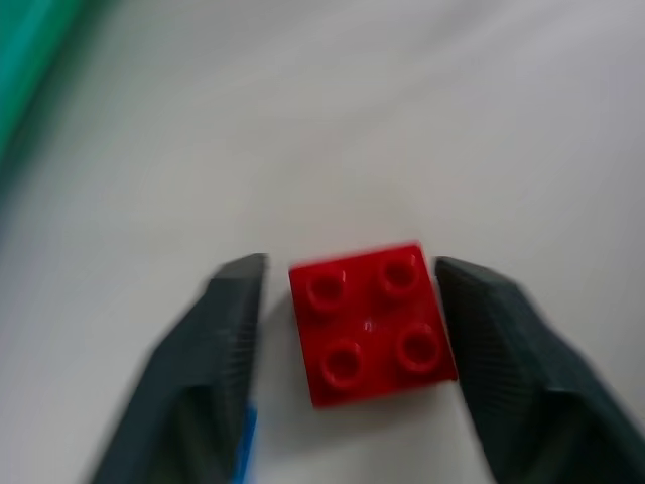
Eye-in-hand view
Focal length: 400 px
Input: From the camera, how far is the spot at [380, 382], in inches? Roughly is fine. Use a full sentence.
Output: In this image, the depth of the spot at [380, 382] is roughly 4 in.
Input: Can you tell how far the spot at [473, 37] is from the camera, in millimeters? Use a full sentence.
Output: Relative to the camera, the spot at [473, 37] sits at a depth of 137 mm.
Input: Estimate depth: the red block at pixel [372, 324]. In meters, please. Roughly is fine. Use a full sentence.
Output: Seen from the camera, the red block at pixel [372, 324] lies at a depth of 0.09 m.
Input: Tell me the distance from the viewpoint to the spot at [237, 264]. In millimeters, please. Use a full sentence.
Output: Measured from the camera, the spot at [237, 264] is 100 mm away.
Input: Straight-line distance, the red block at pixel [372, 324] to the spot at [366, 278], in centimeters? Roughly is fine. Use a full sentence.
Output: The straight-line distance between the red block at pixel [372, 324] and the spot at [366, 278] is 1 cm.
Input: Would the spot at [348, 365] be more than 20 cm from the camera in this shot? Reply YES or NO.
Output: NO
